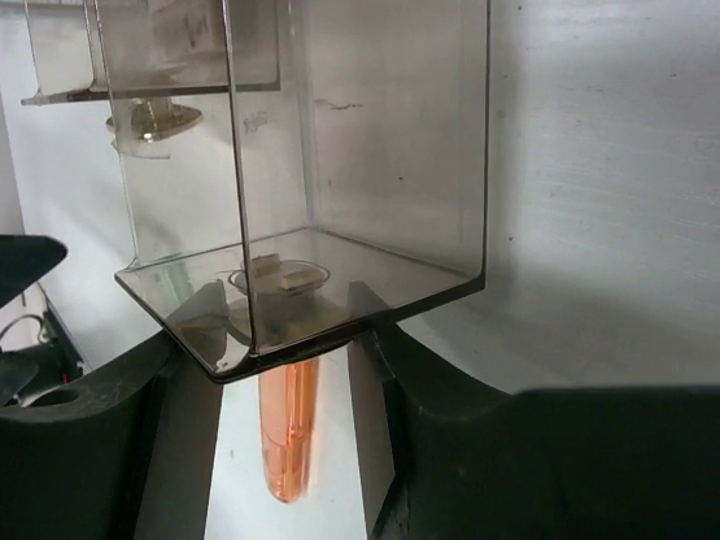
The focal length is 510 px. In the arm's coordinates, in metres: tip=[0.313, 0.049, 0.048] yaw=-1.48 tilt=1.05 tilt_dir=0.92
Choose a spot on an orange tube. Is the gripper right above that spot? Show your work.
Orange tube: at (286, 387)
Going straight down, the gripper lands at: (359, 278)
Error right in the picture ≈ -0.037 m
Error up in the picture ≈ -0.054 m
Picture right, in the arm's axes = (cos(yaw), sin(yaw)) = (cos(-1.48), sin(-1.48)) = (0.091, -0.996)
Picture up, in the arm's axes = (-sin(yaw), cos(yaw)) = (0.996, 0.091)
Move = error right * picture right + error up * picture up = -0.037 * (0.091, -0.996) + (-0.054) * (0.996, 0.091) = (-0.057, 0.032) m
Goal = tip + move = (0.313, 0.049) + (-0.057, 0.032) = (0.256, 0.081) m
Distance to move = sqrt((-0.057)^2 + 0.032^2) = 0.065 m
Lined up (within 0.02 m)? 0.065 >= 0.02, so no
